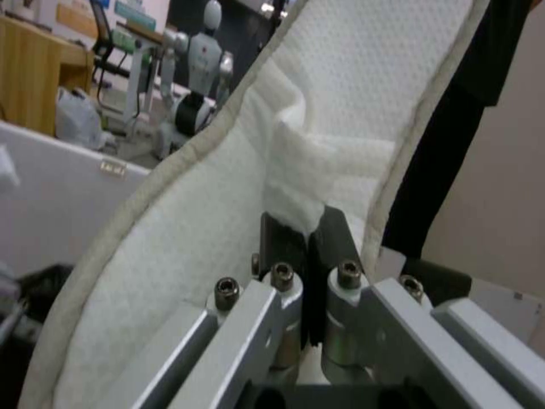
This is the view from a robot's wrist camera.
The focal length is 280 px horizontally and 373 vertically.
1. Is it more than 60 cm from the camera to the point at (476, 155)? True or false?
true
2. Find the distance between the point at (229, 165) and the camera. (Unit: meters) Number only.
0.144
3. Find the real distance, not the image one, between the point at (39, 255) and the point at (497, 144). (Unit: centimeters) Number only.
178.4
